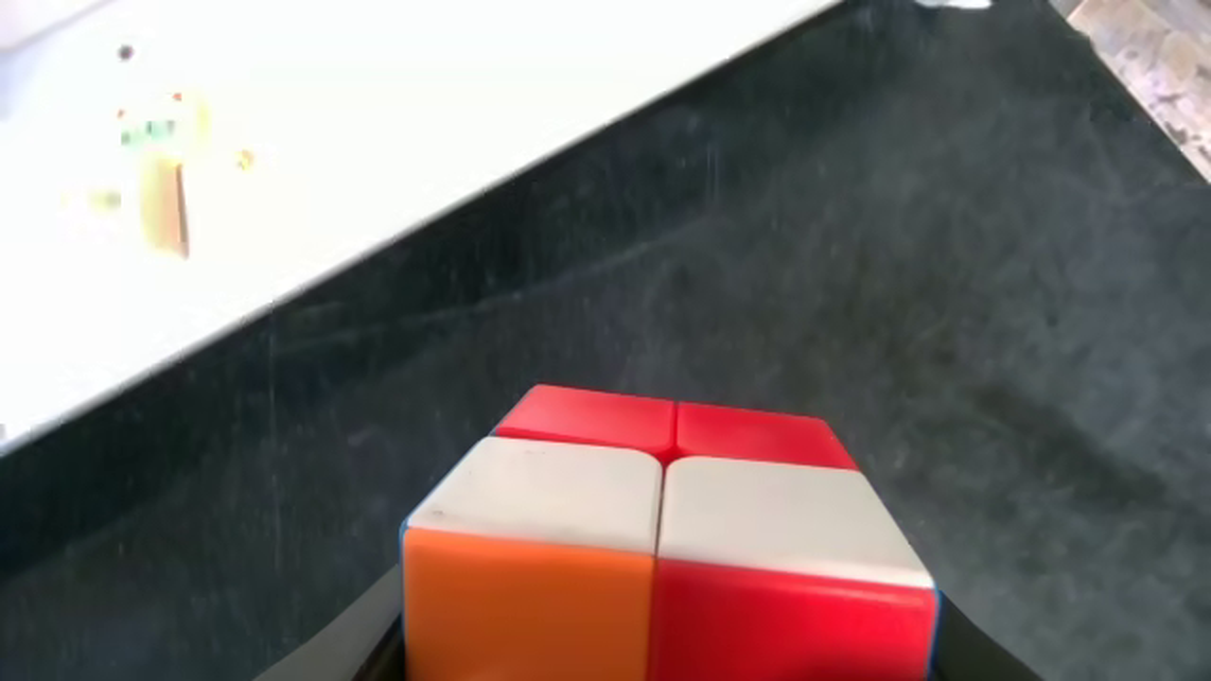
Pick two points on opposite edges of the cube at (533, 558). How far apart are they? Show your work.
Real size ≈ 2.7 cm
Edges: (402, 558), (653, 558)
Apparent size = 653 - 402 = 251 px
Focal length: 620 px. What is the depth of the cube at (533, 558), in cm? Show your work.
Depth = focal length * real size / apparent size = 620 * 2.7 / 251 = 6.7 cm
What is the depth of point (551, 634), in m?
0.067
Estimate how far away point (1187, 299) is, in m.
0.325
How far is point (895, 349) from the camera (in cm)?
33.6
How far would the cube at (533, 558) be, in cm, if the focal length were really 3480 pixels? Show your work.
Depth = focal length * real size / apparent size = 3480 * 2.7 / 251 = 37.4 cm
